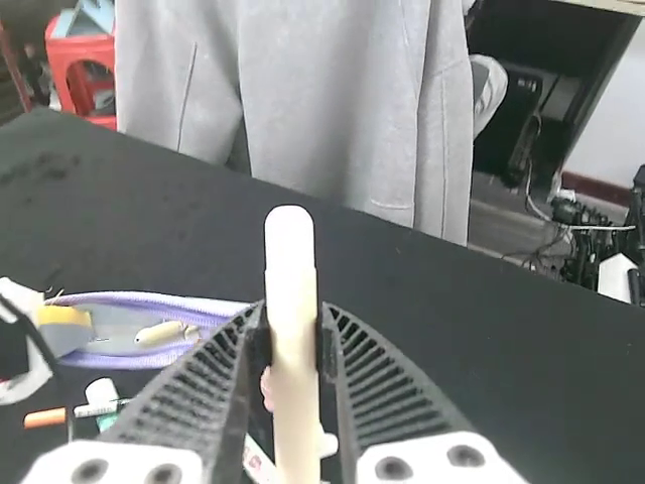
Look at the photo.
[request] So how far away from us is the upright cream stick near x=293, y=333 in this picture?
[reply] Close to 129 millimeters.
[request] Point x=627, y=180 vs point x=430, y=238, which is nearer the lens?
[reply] Closer: point x=430, y=238
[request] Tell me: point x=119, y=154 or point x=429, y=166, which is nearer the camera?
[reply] Going with point x=119, y=154.
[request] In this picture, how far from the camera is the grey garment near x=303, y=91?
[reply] Roughly 705 millimeters.
